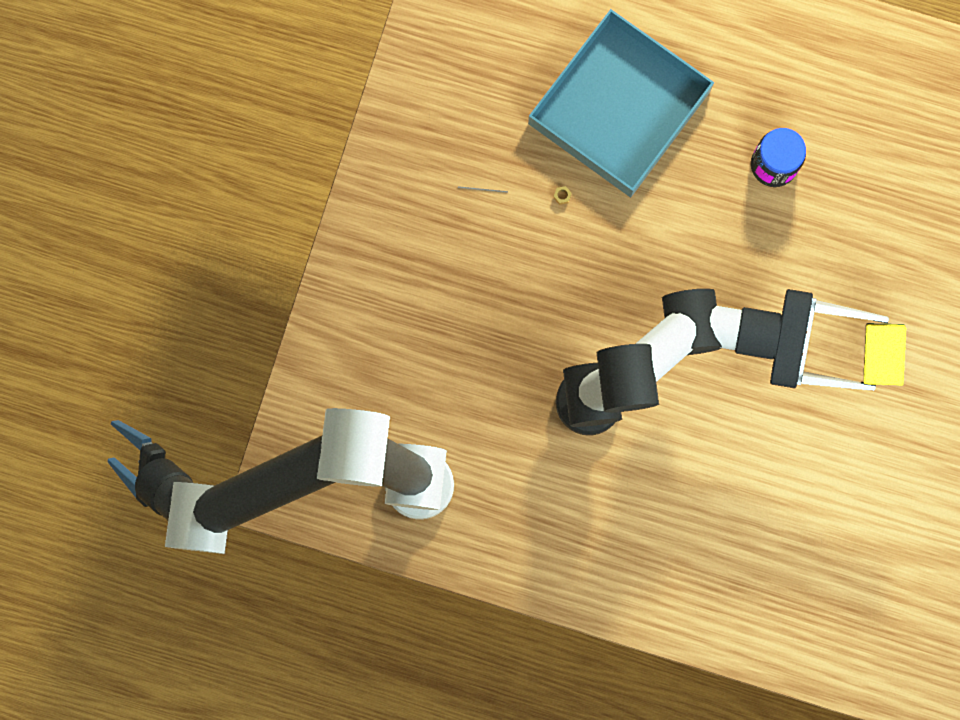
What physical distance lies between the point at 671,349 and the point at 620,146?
1.462 feet

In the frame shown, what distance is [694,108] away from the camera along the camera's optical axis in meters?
2.895

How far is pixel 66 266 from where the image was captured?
149.04 inches

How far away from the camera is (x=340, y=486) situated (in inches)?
112.55

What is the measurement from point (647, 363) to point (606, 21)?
2.166 feet

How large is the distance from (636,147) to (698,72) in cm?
15.6

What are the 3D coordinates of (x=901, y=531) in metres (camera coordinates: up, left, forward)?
(-0.272, -0.668, 2.845)

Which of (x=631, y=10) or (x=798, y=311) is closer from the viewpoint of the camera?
(x=798, y=311)

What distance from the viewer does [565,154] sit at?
9.628 ft

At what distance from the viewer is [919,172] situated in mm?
2928

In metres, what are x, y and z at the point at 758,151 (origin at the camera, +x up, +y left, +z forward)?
(0.331, -0.443, 2.853)

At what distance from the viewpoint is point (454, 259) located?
9.548 ft

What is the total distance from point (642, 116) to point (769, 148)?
22.7 centimetres

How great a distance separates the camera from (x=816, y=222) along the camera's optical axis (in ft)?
9.569

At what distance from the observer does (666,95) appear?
2.945m

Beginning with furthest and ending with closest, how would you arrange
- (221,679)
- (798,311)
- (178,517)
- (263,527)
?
(221,679) → (263,527) → (798,311) → (178,517)

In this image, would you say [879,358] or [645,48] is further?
[645,48]
